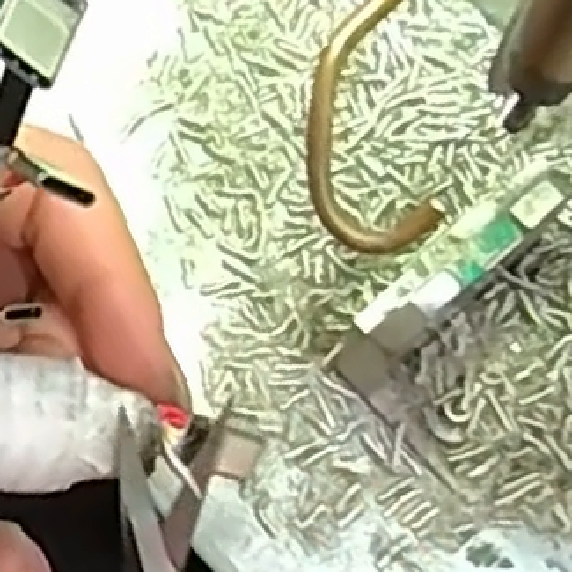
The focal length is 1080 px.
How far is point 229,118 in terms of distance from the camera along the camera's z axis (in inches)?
9.81

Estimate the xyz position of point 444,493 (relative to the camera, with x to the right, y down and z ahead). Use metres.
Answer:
(0.033, 0.043, 0.225)

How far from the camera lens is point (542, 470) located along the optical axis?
0.223 meters

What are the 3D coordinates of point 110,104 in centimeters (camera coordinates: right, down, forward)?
(-4.1, -4.2, 24.9)

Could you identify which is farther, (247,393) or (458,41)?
(458,41)

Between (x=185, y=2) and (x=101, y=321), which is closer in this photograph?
(x=101, y=321)

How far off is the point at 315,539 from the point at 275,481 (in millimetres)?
15

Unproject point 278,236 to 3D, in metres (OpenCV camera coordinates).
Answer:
(-0.002, -0.011, 0.241)

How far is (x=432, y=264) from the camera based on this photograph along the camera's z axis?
0.196 m

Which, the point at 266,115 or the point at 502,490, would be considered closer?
the point at 502,490

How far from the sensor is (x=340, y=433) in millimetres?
228

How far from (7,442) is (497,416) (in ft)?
0.362

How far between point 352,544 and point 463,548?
0.075ft

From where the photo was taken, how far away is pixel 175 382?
16.1 centimetres

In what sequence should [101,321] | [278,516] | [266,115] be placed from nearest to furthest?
[101,321], [278,516], [266,115]

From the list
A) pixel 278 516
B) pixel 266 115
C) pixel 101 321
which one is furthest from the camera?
pixel 266 115

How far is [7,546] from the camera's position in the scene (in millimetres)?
174

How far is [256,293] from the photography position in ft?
0.777

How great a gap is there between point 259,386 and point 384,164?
5.8cm

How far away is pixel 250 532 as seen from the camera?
22.2 centimetres

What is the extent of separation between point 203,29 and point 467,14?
0.206 ft

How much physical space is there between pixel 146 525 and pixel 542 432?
0.098 meters

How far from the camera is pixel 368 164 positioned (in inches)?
9.67
